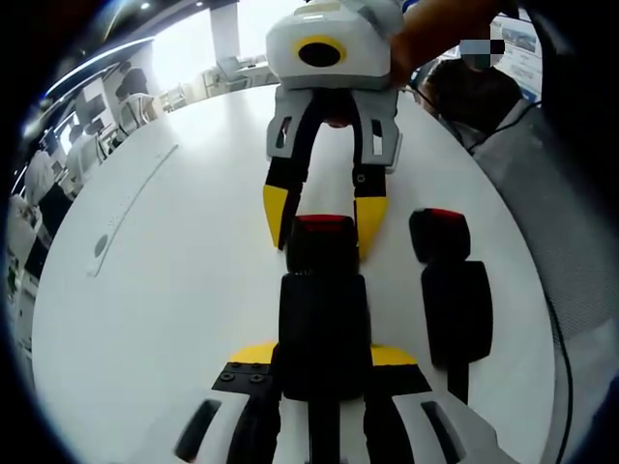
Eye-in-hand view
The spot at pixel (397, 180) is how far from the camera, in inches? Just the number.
8.6
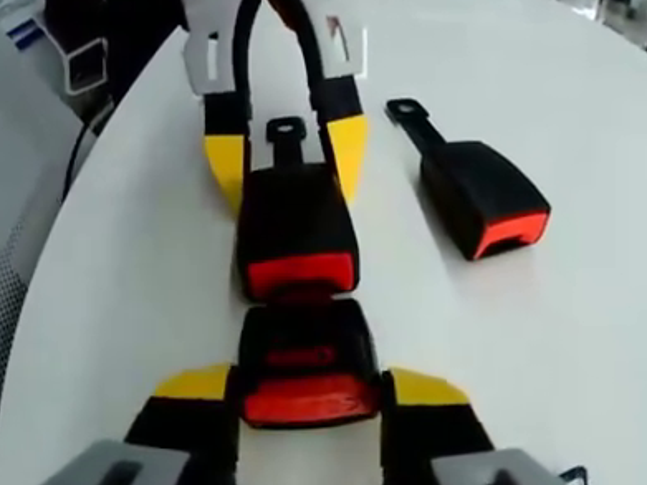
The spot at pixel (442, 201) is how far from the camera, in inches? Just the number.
7.1
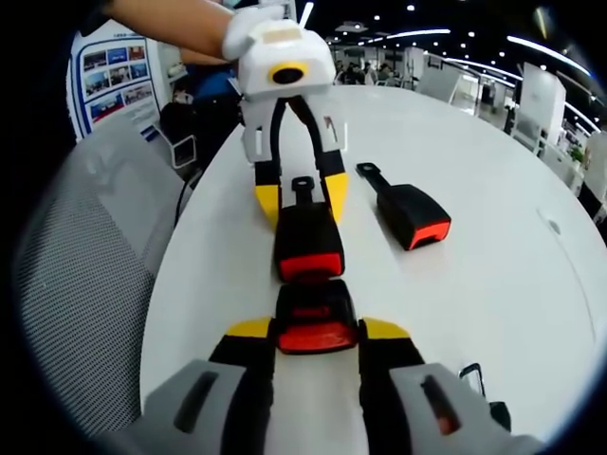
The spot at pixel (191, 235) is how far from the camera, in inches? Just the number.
8.2
